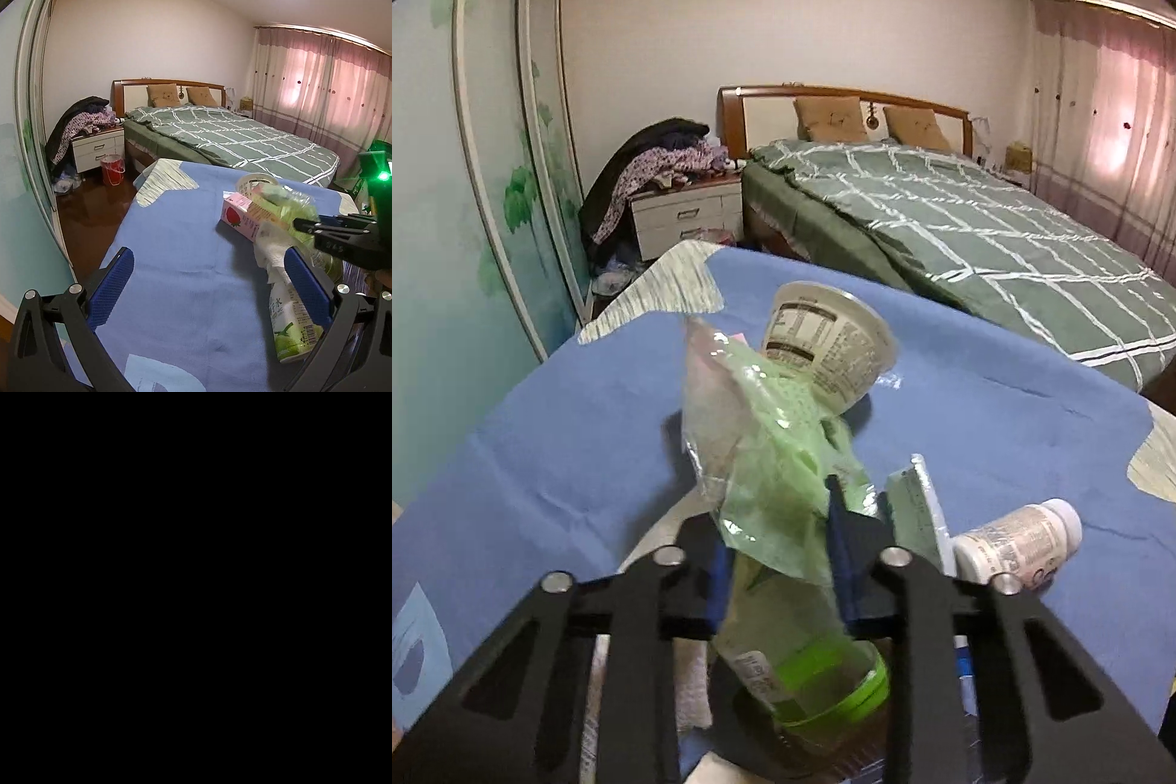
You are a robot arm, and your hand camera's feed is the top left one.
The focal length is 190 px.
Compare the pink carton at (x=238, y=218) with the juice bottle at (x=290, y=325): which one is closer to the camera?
The juice bottle is nearer.

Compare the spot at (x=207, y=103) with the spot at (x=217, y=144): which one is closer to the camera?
The spot at (x=217, y=144) is nearer.

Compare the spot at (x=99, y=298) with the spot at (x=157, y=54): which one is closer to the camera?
The spot at (x=99, y=298) is nearer.

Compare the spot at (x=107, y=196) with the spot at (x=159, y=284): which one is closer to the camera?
The spot at (x=159, y=284) is nearer.

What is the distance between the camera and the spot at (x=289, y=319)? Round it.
I'd estimate 15 centimeters.

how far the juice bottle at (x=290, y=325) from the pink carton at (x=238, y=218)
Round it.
~20 centimeters

